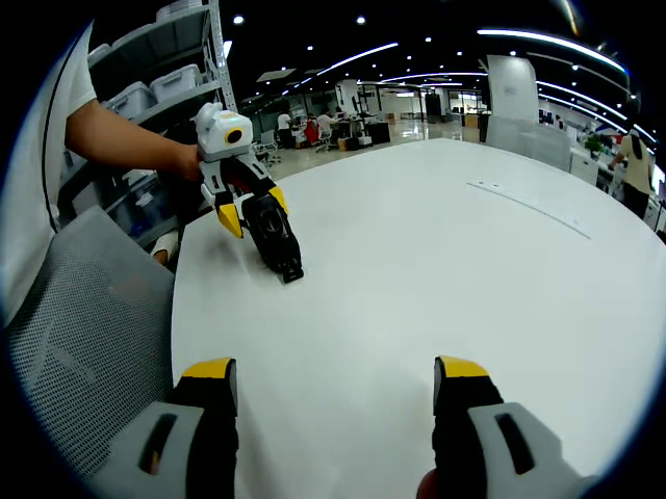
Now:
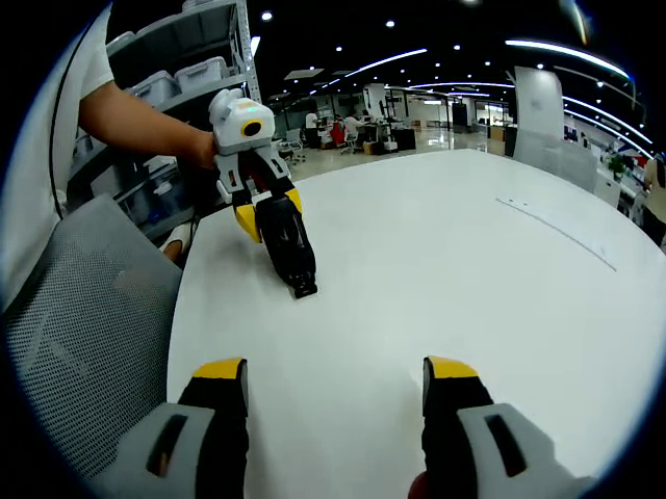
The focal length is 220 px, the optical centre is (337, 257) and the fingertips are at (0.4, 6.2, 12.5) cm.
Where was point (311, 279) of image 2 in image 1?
[297, 265]
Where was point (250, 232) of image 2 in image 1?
[233, 231]
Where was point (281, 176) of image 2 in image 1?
[263, 177]
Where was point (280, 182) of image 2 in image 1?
[262, 182]
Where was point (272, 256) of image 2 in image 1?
[259, 248]
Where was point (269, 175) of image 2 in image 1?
[251, 177]
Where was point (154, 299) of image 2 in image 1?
[151, 303]
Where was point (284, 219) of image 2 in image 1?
[269, 213]
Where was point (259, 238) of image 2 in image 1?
[242, 235]
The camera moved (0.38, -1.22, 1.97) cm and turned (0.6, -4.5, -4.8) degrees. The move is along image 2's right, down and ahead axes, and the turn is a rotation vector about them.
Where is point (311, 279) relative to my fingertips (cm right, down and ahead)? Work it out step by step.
Match in image 1: (297, 265)
Lens distortion: too large to triangulate
Depth by eye ≈ 22.0 cm
Right of the camera = (x − centre x) × depth ÷ focal length = (311 − 337) × 22.0 ÷ 220 = -2.6 cm
Down from the camera = (y − centre y) × depth ÷ focal length = (279 − 257) × 22.0 ÷ 220 = 2.2 cm
Offset = (right, down, depth) − fingertips = (-2.6, 2.2, 22.0) − (0.4, 6.2, 12.5) = (-3.0, -4.0, 9.5) cm
Would closing now pinch that exact spot? no
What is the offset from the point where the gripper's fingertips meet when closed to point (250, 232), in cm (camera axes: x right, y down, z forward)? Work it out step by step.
Match in image 1: (233, 231)
Lens distortion: too large to triangulate
Depth by eye ≈ 24.7 cm
Right of the camera ≈ -10.4 cm
Down from the camera ≈ -3.0 cm
Offset = (right, down, depth) − fingertips = (-10.4, -3.0, 24.7) − (0.4, 6.2, 12.5) = (-10.8, -9.2, 12.2) cm
Would closing now pinch that exact spot? no
